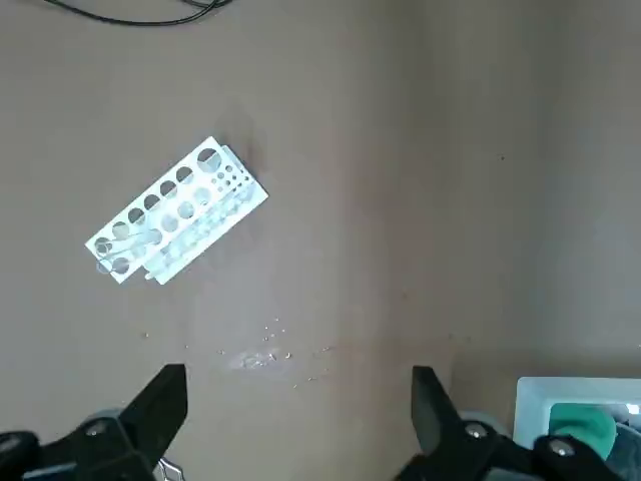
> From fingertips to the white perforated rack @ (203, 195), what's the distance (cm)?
39.2 centimeters
